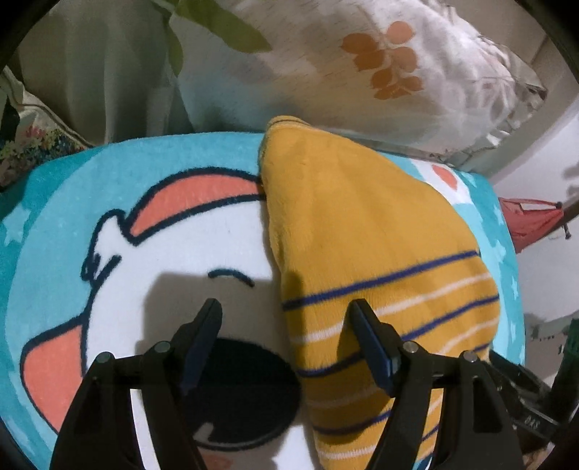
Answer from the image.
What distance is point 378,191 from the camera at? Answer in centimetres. 15 centimetres
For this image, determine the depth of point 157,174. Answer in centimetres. 16 centimetres
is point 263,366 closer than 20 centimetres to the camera yes
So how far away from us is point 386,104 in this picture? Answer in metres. 0.16 metres
